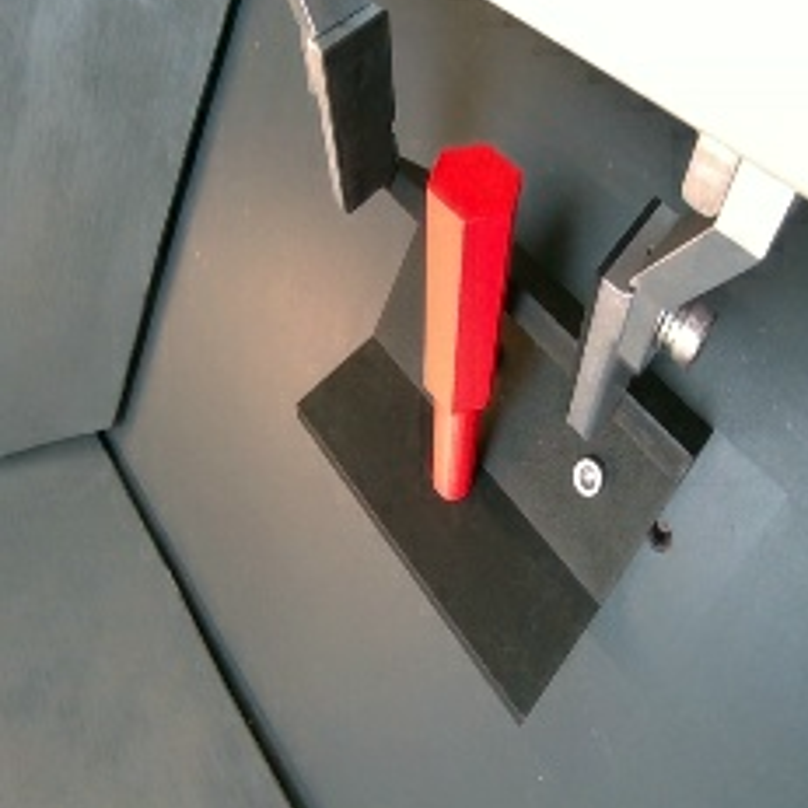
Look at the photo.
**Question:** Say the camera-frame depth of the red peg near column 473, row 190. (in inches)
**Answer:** It's 4.8 in away.

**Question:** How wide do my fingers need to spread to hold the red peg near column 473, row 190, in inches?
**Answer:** Something like 0.7 in.

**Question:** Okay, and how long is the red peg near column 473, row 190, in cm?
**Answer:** That's around 9.1 cm.

